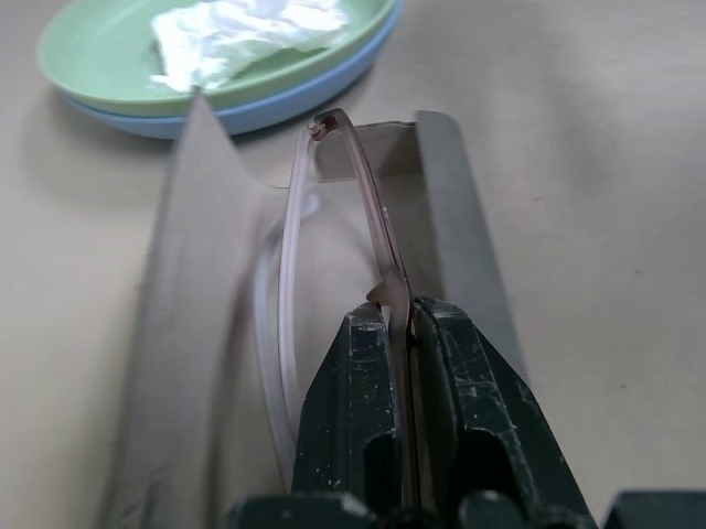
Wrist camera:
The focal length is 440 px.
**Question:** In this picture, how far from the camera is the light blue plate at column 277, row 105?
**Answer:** 18.3 centimetres

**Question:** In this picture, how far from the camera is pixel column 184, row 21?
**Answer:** 22.3 centimetres

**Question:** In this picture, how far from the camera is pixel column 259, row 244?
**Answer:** 15.3 centimetres

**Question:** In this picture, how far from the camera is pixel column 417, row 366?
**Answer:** 9.0 centimetres

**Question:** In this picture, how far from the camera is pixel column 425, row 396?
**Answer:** 8.1 centimetres

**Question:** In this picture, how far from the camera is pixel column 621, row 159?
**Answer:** 16.6 centimetres

